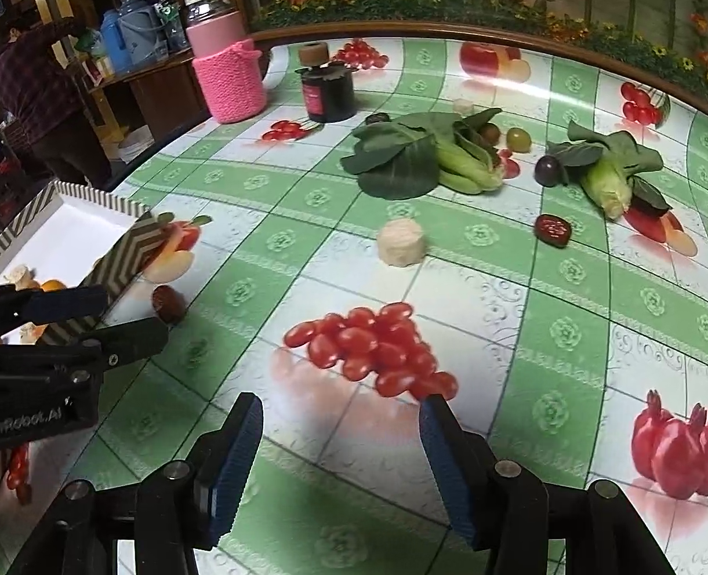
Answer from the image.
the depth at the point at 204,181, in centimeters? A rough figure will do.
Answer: about 32cm
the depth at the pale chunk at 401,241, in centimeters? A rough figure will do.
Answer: about 21cm
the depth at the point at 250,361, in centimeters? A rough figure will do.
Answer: about 19cm
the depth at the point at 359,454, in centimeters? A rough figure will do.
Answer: about 15cm
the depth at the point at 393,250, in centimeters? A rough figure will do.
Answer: about 21cm
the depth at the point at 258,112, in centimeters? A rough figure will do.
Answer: about 41cm
